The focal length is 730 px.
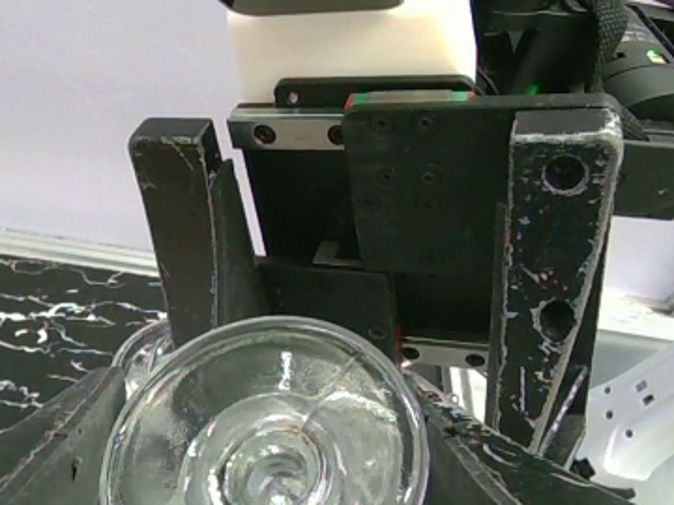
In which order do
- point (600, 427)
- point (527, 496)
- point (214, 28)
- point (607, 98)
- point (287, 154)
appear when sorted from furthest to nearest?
point (214, 28)
point (600, 427)
point (287, 154)
point (607, 98)
point (527, 496)

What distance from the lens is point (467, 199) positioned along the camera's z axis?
176 millimetres

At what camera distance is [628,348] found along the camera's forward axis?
0.840 metres

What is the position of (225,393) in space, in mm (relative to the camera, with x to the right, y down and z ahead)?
(-20, 25, 128)

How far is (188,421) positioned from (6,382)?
0.578 meters

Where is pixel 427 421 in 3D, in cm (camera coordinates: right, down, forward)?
(1.4, 2.7, 11.6)

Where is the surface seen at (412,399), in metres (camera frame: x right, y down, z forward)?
(0.013, 0.025, 0.123)

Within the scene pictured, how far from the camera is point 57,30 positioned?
64.6 centimetres

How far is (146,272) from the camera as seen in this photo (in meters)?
0.758

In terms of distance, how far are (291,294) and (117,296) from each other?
56.2cm

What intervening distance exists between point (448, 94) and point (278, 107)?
0.136ft

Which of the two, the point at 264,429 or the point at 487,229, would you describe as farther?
the point at 487,229

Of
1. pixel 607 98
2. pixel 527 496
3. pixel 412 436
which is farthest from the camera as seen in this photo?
pixel 607 98

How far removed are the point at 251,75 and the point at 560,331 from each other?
0.094 meters

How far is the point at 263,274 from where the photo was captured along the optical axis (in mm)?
203

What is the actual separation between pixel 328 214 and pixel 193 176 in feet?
0.131

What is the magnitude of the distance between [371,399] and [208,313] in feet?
0.250

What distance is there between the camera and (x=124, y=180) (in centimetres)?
76.4

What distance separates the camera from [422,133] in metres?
0.168

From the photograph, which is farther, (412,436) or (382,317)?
(382,317)

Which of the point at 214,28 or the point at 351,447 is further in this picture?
the point at 214,28

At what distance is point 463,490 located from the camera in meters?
0.095

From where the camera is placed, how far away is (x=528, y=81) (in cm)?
24.5
